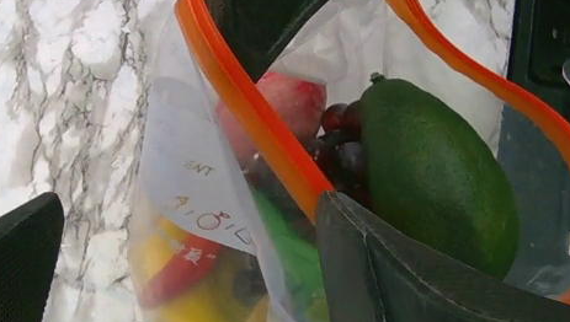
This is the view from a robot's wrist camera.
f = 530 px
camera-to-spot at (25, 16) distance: 45.0 centimeters
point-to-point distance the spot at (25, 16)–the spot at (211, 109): 38.4 centimeters
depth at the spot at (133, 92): 42.6 centimeters
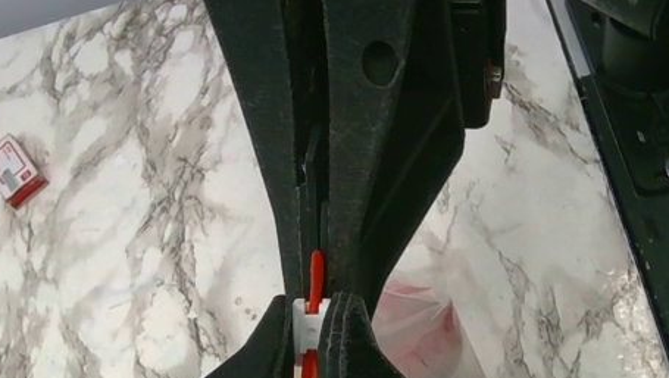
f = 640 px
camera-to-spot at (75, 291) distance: 51.3 centimeters
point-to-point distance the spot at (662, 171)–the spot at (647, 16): 11.3 centimeters
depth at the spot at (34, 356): 49.2 centimeters
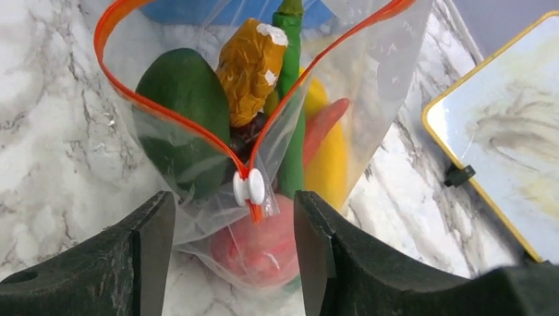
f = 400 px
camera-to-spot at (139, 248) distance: 9.5 centimeters
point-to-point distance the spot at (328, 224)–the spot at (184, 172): 12.8 centimeters
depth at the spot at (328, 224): 10.9 centimeters
